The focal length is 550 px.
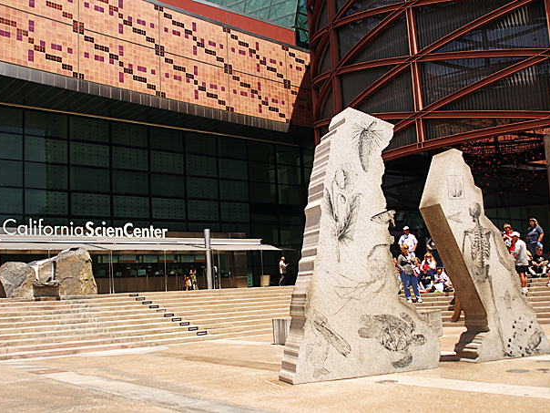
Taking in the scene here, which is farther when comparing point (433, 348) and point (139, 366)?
point (139, 366)

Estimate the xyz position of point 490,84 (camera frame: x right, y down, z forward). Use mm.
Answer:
(9205, -5216, 23425)

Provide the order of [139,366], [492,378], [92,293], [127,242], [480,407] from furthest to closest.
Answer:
[127,242] > [92,293] > [139,366] > [492,378] > [480,407]

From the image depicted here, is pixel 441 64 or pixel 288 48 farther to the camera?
pixel 288 48

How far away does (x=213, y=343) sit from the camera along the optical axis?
14.5 m

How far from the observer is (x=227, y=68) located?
3162cm

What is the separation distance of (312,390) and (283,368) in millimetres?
811

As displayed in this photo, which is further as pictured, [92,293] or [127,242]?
[127,242]

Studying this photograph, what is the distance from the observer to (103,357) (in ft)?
39.2

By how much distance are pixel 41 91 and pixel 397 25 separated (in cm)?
1720

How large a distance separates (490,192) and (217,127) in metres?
17.8

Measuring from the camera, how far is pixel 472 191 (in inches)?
329

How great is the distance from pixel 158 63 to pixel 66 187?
27.0 ft

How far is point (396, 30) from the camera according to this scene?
2616 centimetres

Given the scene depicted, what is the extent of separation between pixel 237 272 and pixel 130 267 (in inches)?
263

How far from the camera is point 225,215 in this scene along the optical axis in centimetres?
3520

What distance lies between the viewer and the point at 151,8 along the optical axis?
2934 cm

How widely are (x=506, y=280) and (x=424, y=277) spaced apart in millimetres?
11543

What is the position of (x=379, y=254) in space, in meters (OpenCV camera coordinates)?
(1.37, 0.64, 7.24)

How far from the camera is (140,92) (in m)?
28.2

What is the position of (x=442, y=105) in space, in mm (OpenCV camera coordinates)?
(7421, -4489, 24387)

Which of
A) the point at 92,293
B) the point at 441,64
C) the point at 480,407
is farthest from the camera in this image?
the point at 441,64

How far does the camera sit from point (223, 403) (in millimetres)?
5399
